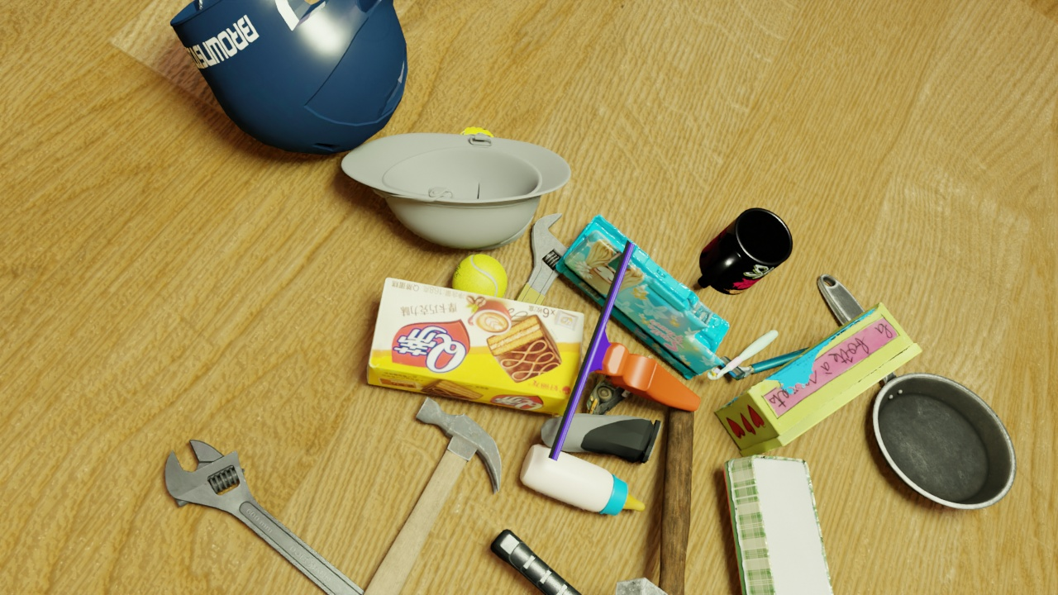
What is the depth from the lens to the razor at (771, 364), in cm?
99.7
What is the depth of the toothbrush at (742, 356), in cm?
97.4
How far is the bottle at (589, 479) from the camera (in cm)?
85.0
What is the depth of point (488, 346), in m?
0.821
